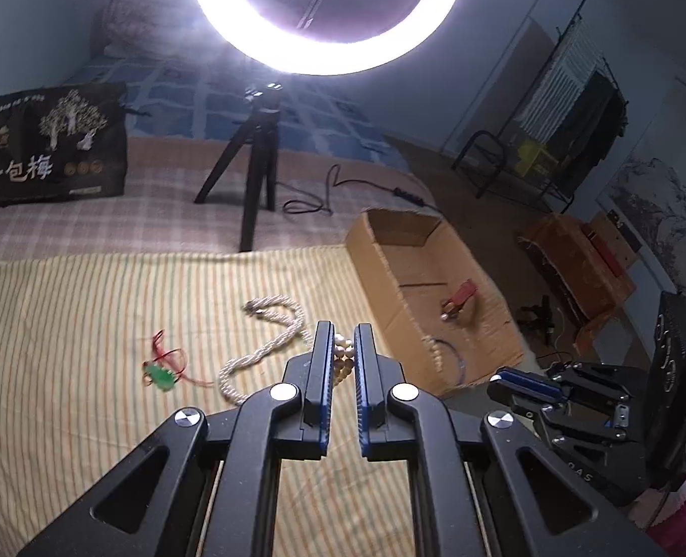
| camera-to-surface at (x=179, y=259) distance | 31 centimetres |
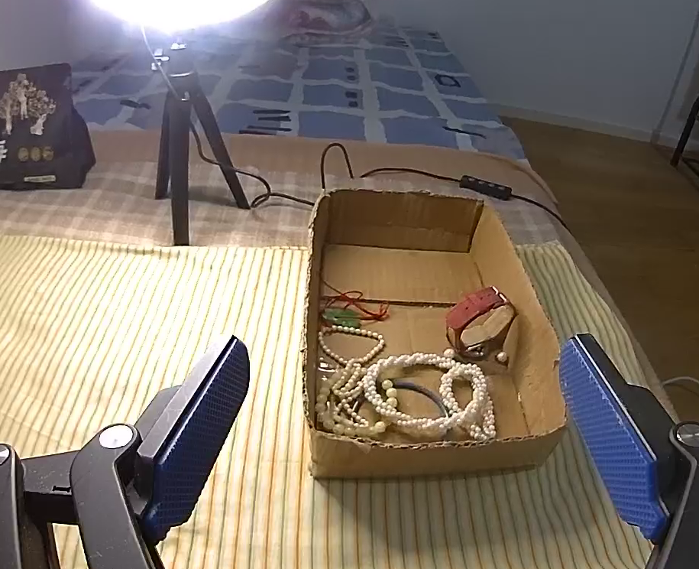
| camera-to-surface at (x=231, y=14) distance | 35 centimetres |
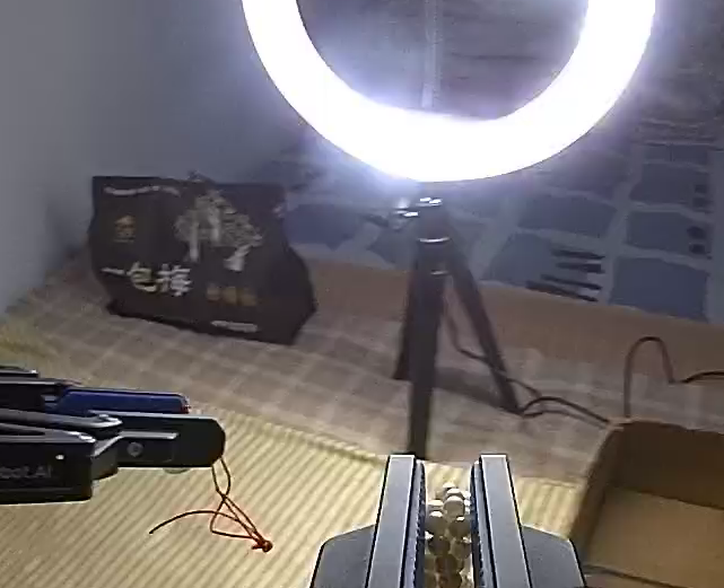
| camera-to-surface at (x=711, y=411) distance | 53 centimetres |
